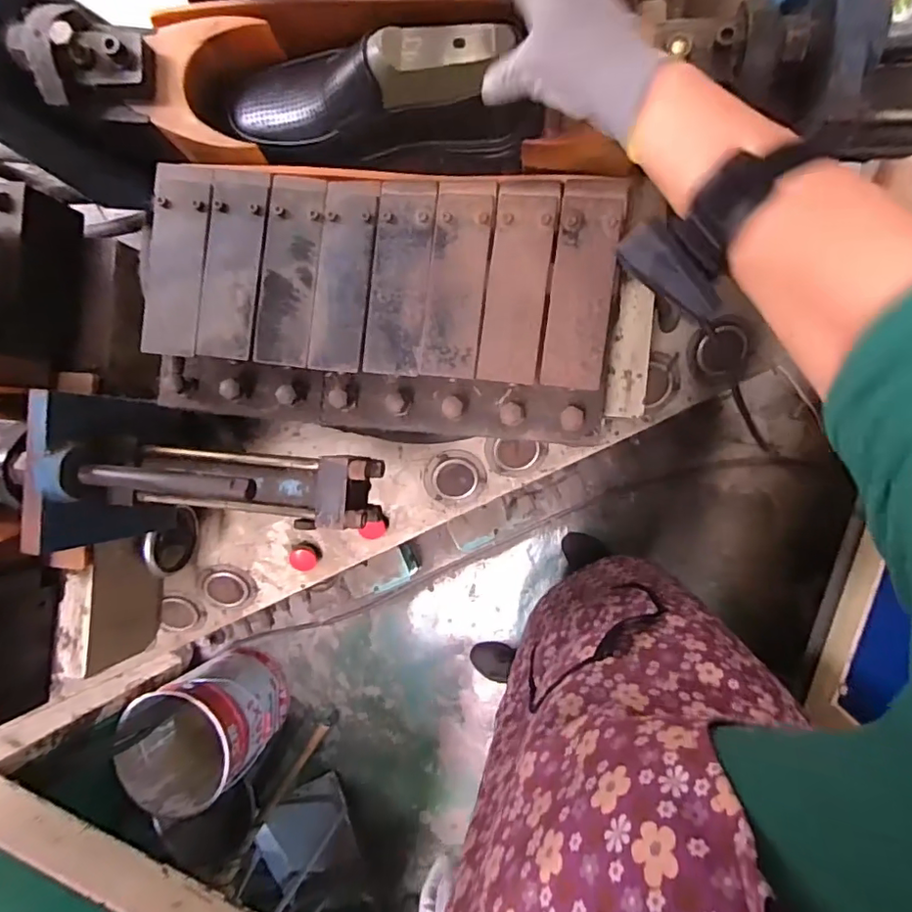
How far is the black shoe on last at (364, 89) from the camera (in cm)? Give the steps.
Opposite edges: (225, 109), (543, 109)
True size: about 28.3 cm
Size in the image = 543 - 225 = 318 px
Focal length: about 540 px
Depth = focal length * true size / size in the image = 540 * 28.3 / 318 = 48.1 cm
